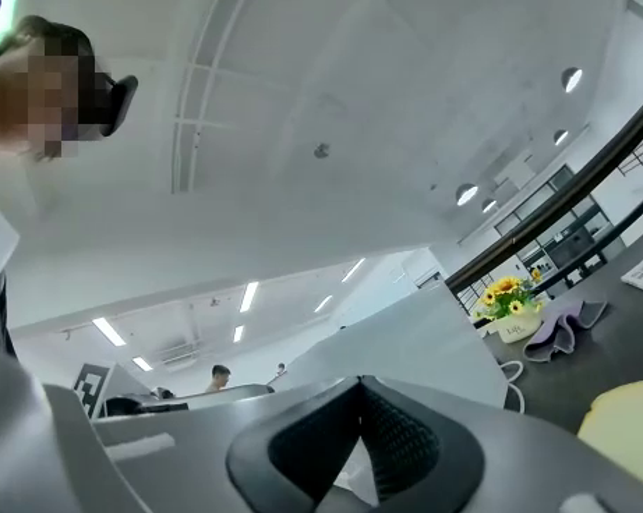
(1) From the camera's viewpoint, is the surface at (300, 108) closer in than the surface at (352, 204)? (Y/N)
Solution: Y
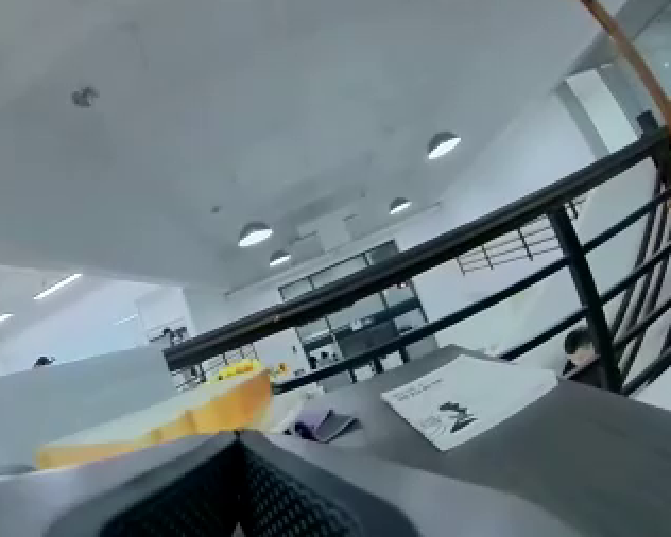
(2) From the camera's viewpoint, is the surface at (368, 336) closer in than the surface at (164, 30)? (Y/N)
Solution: N
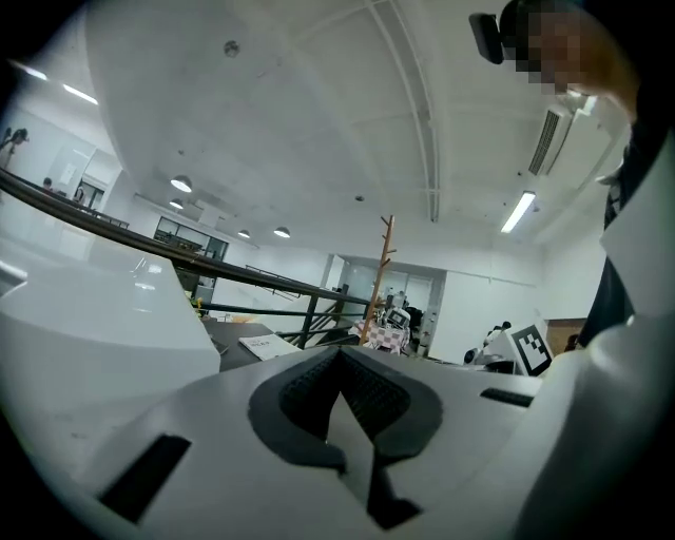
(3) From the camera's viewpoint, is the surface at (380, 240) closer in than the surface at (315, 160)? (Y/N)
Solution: N
